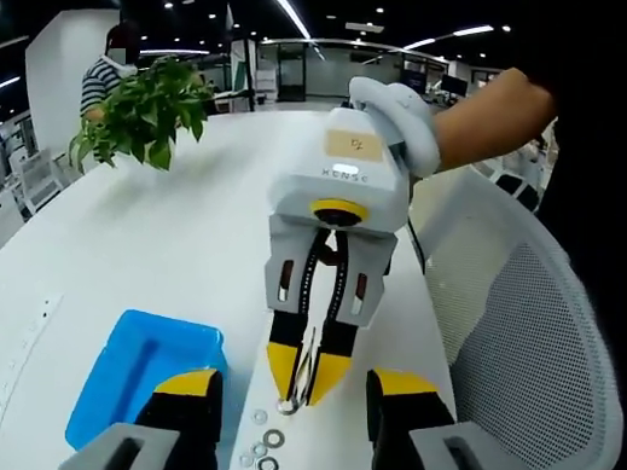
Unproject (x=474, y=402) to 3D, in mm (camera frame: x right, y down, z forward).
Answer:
(183, 176, 193)

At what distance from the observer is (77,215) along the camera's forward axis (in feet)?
1.56

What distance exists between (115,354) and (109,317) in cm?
11.0

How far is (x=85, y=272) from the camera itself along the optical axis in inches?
12.35

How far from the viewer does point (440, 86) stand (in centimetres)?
399.7

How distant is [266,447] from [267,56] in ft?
20.76

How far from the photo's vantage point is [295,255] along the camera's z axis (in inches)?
6.49

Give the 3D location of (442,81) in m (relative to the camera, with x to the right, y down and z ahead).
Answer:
(2.563, -3.035, 3.872)

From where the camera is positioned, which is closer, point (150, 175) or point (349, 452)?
point (349, 452)

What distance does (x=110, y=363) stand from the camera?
6.61 inches

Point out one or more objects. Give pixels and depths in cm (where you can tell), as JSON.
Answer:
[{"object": "plant", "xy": [143, 112], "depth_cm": 40.2}, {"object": "mesh chair", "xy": [504, 330]}, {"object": "washers", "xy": [270, 442], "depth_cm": 16.6}]

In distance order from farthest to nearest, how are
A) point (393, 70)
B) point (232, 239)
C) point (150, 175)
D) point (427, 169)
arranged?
point (393, 70)
point (150, 175)
point (232, 239)
point (427, 169)

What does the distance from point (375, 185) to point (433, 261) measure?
1.067 ft

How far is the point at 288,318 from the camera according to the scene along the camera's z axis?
0.16 meters

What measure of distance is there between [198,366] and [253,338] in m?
0.07

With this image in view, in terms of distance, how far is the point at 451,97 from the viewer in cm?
401.4

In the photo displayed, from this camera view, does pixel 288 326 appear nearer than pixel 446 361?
Yes

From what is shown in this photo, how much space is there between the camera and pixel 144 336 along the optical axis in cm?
22.3
